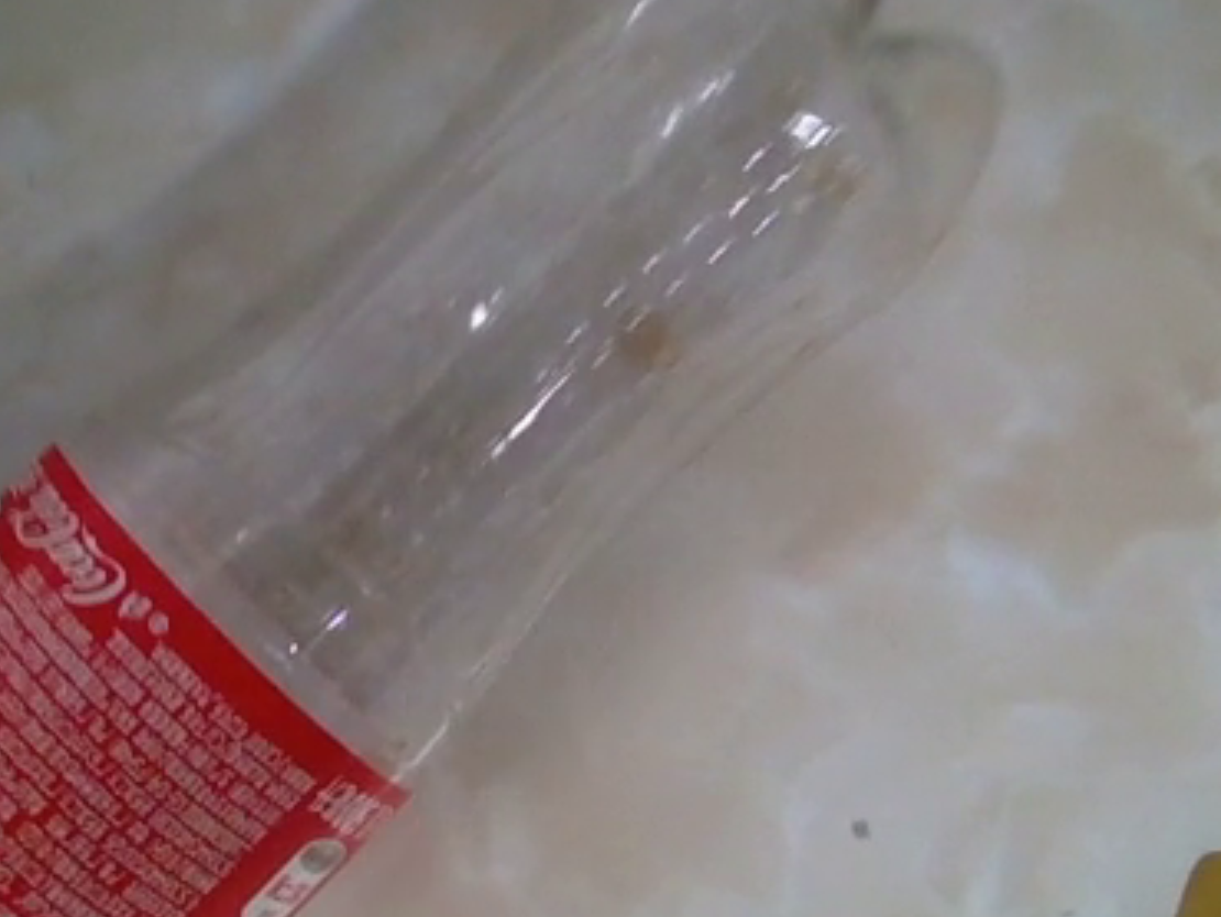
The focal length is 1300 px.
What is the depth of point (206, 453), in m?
0.204
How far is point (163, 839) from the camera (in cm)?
13.3
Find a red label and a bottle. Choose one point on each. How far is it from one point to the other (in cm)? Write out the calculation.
Red label: pixel (94, 806), depth ≈ 13.1 cm
Bottle: pixel (189, 658), depth ≈ 13.3 cm
Gap in the image plane ≈ 1.8 cm
Depth gap = 13.3 - 13.1 = 0.2 cm
Straight-line distance = sqrt(gap in the image plane^2 + depth gap^2) = sqrt(1.8^2 + 0.2^2) = 1.8 cm
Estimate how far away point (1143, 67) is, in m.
0.211
